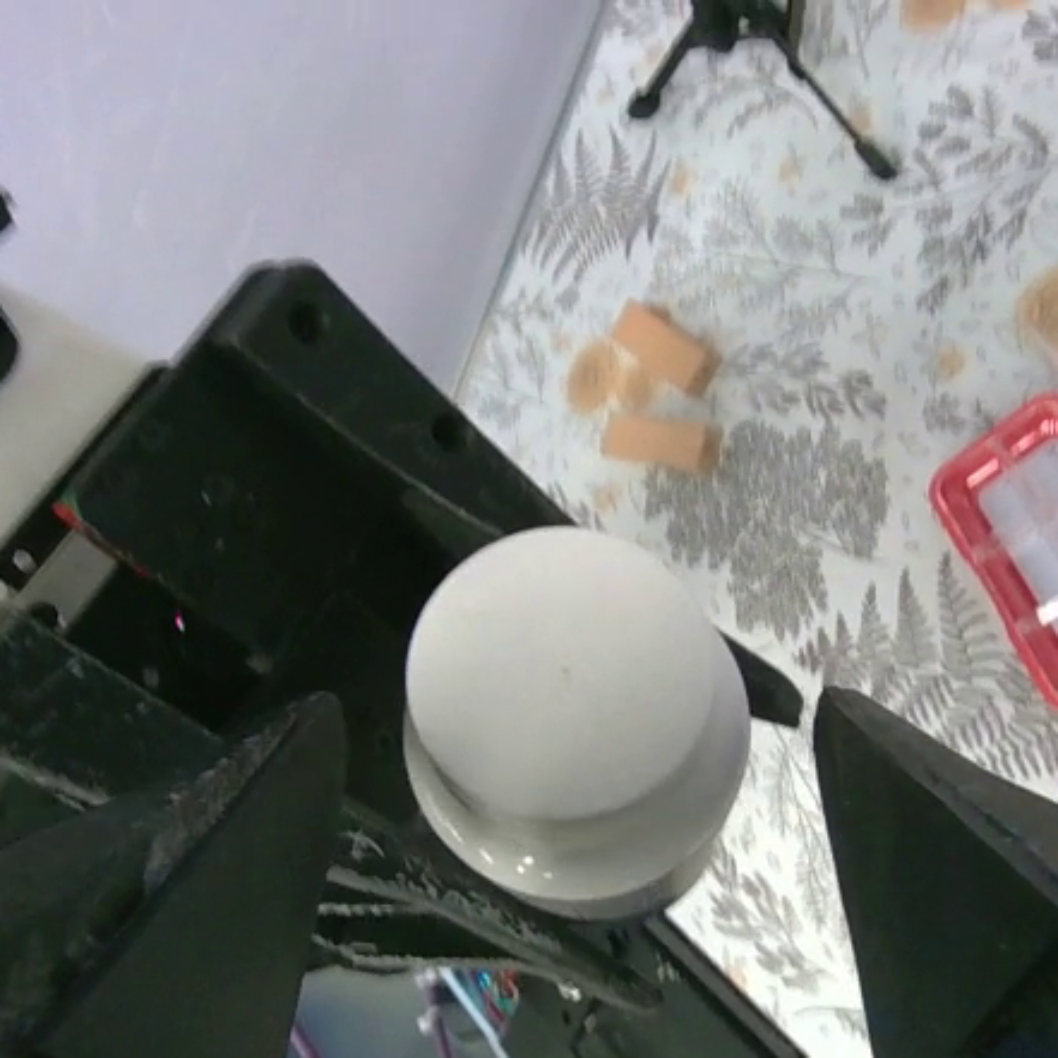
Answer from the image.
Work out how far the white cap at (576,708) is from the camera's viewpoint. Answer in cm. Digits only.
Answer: 13.1
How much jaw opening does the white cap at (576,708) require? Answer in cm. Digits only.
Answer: 4.8
